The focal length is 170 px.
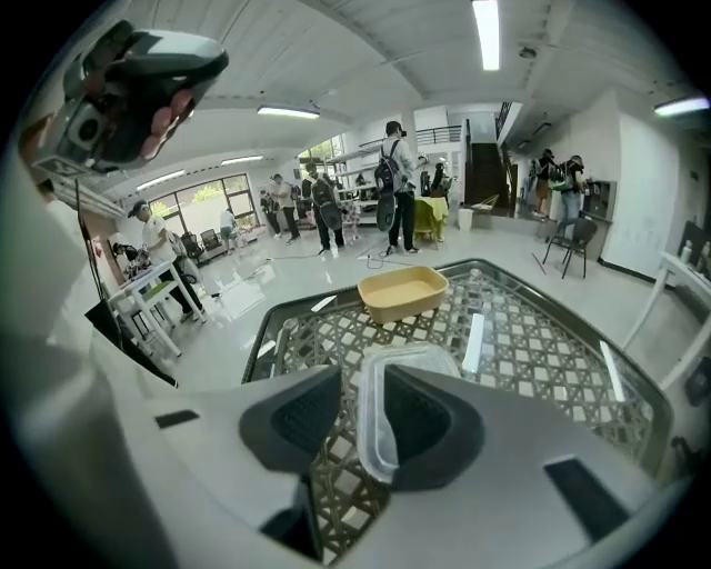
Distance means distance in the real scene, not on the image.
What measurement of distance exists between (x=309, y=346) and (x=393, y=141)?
83.92 inches

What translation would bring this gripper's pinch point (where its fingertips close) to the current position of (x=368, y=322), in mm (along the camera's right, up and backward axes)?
(20, -26, -220)

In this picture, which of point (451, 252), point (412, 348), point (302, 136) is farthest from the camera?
point (302, 136)

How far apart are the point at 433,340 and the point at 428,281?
0.151 metres

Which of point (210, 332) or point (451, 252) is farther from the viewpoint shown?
point (451, 252)

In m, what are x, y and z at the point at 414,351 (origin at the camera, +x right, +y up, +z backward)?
(0.080, -0.104, -0.237)

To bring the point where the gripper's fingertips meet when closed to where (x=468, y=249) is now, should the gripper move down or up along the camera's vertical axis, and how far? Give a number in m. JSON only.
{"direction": "up", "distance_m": 0.534}

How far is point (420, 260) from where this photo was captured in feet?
6.653

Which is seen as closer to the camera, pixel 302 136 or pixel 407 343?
pixel 407 343

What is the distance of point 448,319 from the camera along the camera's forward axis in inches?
11.79

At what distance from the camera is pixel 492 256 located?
185.9 centimetres

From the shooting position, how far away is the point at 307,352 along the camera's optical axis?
0.918 ft

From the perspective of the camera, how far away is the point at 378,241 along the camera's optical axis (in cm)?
296.1

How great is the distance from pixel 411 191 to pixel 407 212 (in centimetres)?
26.1

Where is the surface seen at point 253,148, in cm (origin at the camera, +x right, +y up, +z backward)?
(-293.8, 367.0, -335.1)

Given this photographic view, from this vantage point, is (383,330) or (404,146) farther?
(404,146)

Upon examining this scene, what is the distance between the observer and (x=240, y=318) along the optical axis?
5.002 feet

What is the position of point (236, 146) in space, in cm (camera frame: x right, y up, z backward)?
(-314.5, 342.9, -288.8)

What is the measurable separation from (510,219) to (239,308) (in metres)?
4.700

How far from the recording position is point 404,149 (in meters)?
1.528

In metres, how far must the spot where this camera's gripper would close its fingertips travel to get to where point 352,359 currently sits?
0.170

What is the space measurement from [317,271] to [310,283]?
33.3 cm

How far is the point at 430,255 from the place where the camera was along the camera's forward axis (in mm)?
2139

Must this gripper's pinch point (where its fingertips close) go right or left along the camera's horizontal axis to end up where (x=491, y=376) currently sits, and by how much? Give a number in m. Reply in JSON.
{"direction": "right", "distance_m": 0.193}

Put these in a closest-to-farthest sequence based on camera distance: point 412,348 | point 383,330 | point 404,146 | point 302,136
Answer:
point 412,348 < point 383,330 < point 404,146 < point 302,136

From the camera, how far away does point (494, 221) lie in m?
2.744

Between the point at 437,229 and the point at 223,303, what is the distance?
123.75 inches
